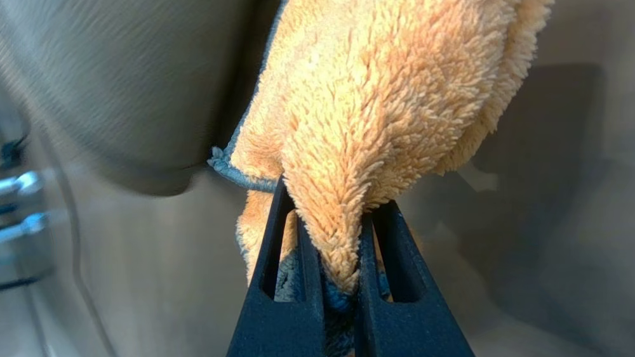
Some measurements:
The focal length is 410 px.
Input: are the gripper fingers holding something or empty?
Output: holding something
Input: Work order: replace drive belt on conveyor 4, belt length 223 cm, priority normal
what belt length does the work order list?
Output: The work order lists a belt length of 223 cm.
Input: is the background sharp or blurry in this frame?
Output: blurry
Input: Judging by depth only, is point 35,254 nearer to the viewer than point 435,26?
Output: no
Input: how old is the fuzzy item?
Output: can't tell from a photo
Input: Distance of the small fuzzy orange-yellow cloth located at 396,86 from the lens? Tell me briefly.
Output: About 9.1 centimetres from the camera.
